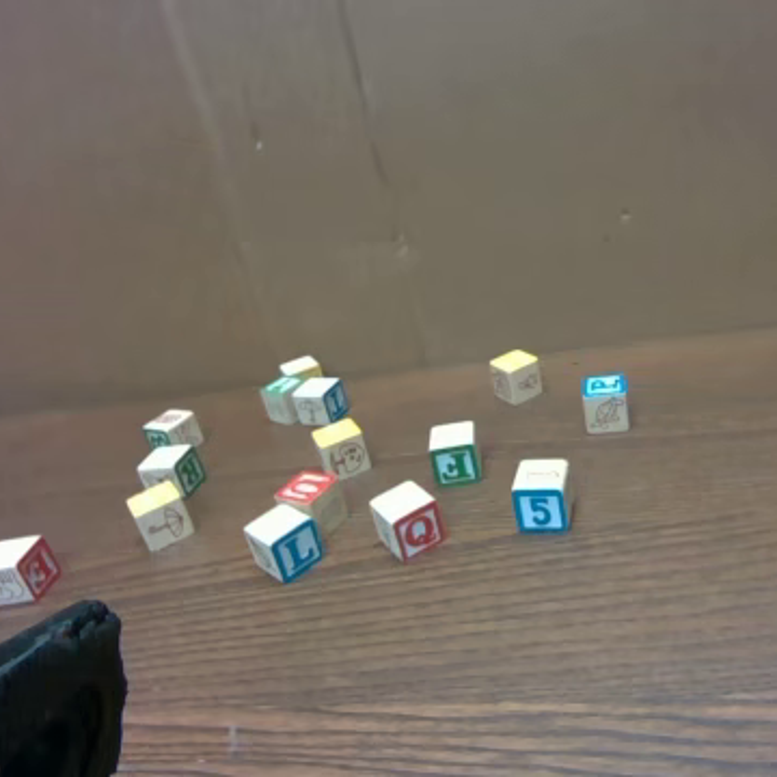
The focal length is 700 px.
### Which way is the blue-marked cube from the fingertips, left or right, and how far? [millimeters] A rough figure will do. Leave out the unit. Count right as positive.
27

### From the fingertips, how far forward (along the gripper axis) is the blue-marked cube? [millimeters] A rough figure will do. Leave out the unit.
261

